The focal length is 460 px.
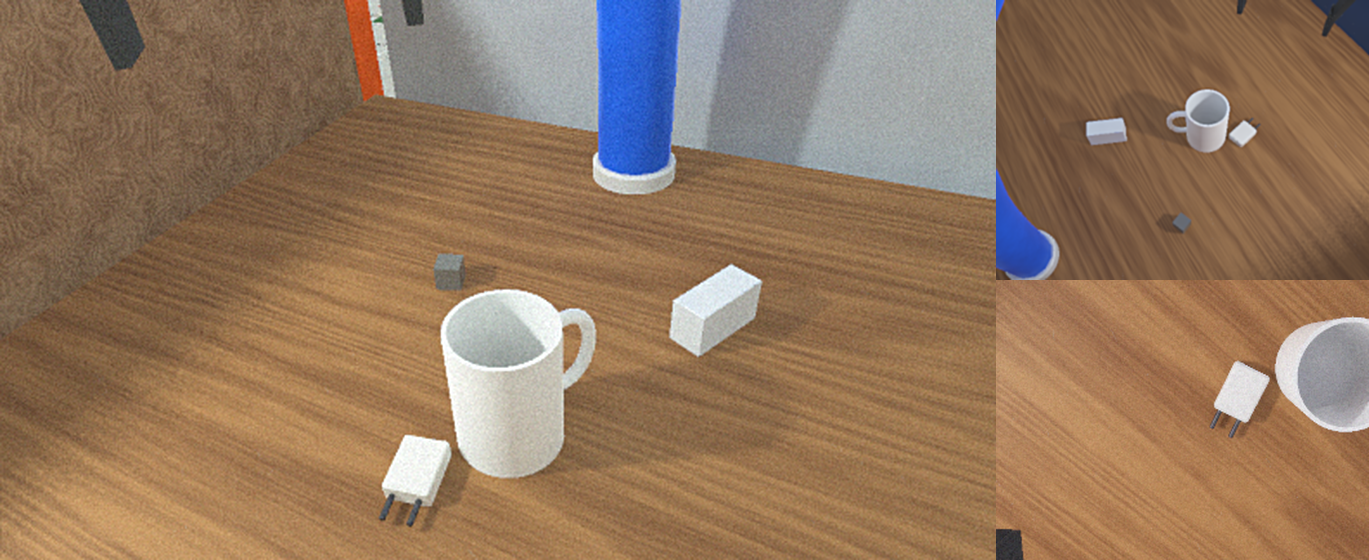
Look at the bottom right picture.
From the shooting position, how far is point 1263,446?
0.42 meters

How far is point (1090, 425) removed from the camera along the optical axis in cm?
43.4

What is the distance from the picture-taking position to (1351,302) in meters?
0.40

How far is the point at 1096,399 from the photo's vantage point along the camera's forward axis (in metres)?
0.43

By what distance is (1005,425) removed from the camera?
44.1cm

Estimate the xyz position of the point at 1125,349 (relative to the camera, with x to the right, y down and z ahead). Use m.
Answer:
(-0.049, -0.062, 0.420)

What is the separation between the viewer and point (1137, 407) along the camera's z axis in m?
0.43

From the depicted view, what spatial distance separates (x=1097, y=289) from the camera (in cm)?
41.3

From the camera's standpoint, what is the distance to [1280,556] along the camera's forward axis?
442 millimetres

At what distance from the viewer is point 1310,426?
16.45 inches
